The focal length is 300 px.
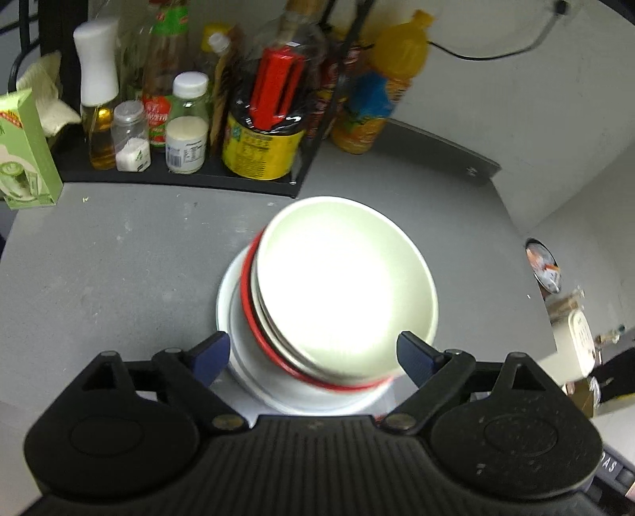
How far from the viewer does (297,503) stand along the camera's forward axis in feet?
0.12

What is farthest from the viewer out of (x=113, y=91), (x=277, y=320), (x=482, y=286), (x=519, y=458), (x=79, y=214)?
(x=482, y=286)

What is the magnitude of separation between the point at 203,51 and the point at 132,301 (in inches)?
10.99

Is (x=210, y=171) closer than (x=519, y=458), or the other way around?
(x=519, y=458)

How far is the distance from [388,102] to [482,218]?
327mm

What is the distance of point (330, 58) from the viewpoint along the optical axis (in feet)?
1.13

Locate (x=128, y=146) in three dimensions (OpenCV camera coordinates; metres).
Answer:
(-0.214, -0.137, 0.276)

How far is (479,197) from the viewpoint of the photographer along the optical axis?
1.930 ft

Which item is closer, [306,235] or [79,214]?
[306,235]

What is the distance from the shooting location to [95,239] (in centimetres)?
27.2

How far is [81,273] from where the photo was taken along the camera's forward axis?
25.1 centimetres

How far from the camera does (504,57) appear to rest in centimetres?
35.6

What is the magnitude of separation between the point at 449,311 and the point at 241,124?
0.37 meters

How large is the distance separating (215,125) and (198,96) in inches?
2.43

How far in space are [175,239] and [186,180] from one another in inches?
3.11

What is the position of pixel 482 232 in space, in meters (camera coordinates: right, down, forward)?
(0.336, -0.067, 0.526)

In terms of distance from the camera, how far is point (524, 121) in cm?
50.5

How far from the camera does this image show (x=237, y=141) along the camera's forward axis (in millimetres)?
310

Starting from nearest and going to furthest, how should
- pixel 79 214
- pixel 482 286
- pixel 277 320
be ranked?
pixel 277 320 < pixel 79 214 < pixel 482 286

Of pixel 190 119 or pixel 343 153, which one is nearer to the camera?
pixel 190 119

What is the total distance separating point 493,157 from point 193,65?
0.69 metres

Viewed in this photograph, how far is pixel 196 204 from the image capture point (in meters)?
0.34

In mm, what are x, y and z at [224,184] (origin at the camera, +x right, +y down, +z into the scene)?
(-111, -101, 352)
